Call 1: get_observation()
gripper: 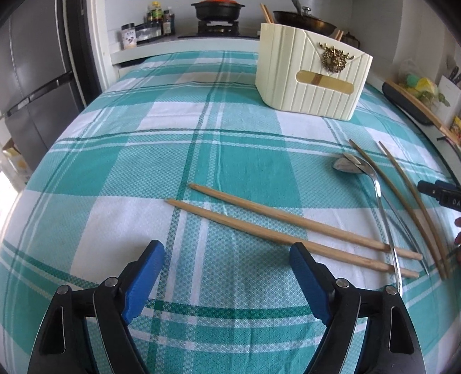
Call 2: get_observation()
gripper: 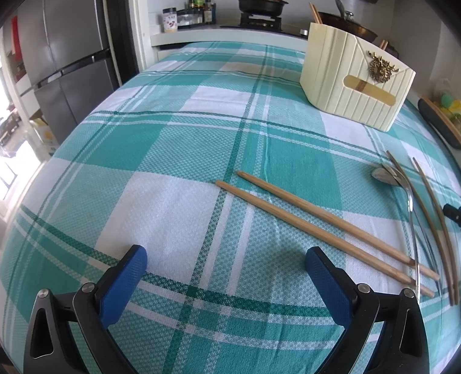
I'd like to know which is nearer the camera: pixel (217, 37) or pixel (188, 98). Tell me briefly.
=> Closer: pixel (188, 98)
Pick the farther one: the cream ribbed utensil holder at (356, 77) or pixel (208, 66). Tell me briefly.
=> Pixel (208, 66), by depth.
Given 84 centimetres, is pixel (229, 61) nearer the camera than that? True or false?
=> True
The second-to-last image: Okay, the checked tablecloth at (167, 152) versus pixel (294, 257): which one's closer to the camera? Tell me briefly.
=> The nearer one is pixel (294, 257).
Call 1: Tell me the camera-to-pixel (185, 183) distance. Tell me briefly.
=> It's 15.2 centimetres away.
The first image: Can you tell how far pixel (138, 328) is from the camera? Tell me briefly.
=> The camera is 7.8 centimetres from pixel (138, 328).
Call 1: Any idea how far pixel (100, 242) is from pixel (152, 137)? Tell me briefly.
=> Roughly 12.7 centimetres.
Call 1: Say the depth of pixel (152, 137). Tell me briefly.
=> 19.3 centimetres.
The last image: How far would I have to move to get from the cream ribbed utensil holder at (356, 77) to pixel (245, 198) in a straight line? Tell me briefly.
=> The distance is about 22.0 centimetres.
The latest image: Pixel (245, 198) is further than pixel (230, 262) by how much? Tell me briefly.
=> Just about 2.7 centimetres.
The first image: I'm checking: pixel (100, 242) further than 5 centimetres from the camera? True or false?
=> True
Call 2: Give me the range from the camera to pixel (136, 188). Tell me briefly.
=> About 13.8 centimetres from the camera.
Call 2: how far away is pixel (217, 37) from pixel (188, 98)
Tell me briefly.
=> roughly 48.2 centimetres
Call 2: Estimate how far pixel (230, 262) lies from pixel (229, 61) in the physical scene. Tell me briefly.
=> It comes to 40.8 centimetres.
